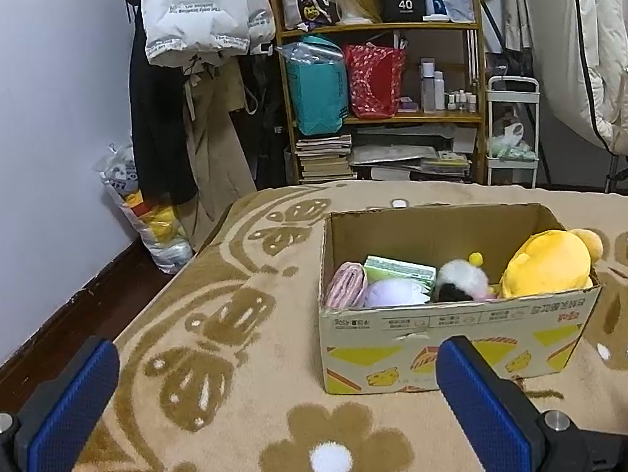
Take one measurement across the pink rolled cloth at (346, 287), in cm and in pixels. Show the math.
True size ≈ 3.7 cm
Edge pixels: (338, 310), (355, 263)
Size in pixels = √((355 - 338)² + (310 - 263)²) = 50 px
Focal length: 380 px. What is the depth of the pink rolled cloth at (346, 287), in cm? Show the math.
Depth = focal length × true size / size in pixels = 380 × 3.7 / 50 = 28.1 cm
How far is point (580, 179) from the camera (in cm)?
133.0
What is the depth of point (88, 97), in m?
1.133
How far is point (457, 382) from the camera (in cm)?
9.1
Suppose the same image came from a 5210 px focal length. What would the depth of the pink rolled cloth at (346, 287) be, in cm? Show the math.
Depth = focal length × true size / size in pixels = 5210 × 3.7 / 50 = 385.5 cm
